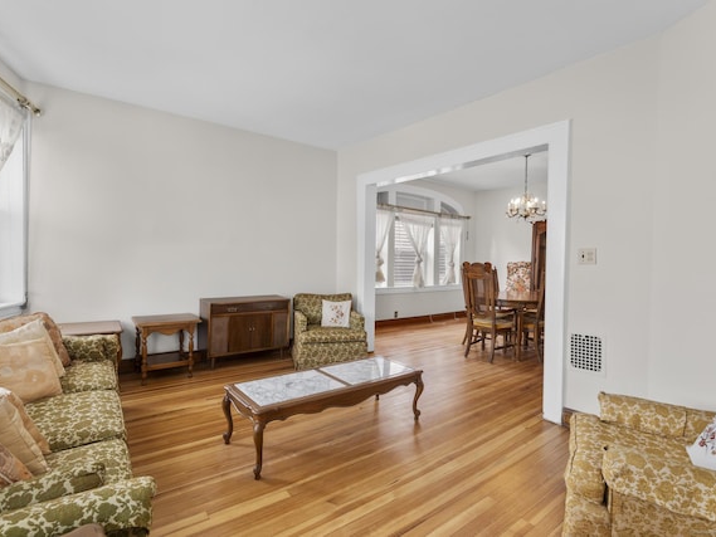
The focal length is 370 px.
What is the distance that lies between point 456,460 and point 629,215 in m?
2.06

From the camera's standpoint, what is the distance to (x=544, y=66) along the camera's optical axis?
9.49 ft

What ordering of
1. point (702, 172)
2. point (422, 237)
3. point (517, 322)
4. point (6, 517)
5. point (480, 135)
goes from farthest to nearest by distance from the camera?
point (422, 237) → point (517, 322) → point (480, 135) → point (702, 172) → point (6, 517)

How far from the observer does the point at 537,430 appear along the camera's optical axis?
2.78 metres

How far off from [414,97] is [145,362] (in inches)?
144

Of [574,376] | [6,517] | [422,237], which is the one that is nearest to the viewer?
[6,517]

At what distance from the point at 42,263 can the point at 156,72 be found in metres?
2.06

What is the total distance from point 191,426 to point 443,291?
597cm

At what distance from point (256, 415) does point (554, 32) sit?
3112 millimetres

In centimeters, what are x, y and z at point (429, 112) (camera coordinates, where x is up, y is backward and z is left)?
(164, -386, -75)

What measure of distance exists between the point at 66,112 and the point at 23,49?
0.73m

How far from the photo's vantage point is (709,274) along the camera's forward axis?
224cm

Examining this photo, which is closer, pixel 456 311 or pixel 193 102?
pixel 193 102

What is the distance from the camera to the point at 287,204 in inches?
193

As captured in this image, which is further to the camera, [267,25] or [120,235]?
[120,235]

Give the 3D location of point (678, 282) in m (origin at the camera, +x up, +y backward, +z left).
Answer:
(-0.09, -2.39, -2.06)

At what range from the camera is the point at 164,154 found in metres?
3.99

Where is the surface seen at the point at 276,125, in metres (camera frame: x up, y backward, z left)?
(1.69, -4.31, 0.96)

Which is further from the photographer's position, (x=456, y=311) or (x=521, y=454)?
(x=456, y=311)

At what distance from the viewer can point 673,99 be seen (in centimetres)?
240

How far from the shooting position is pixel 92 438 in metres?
1.77

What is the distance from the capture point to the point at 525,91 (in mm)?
3159

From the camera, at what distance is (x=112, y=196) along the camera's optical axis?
3.72m
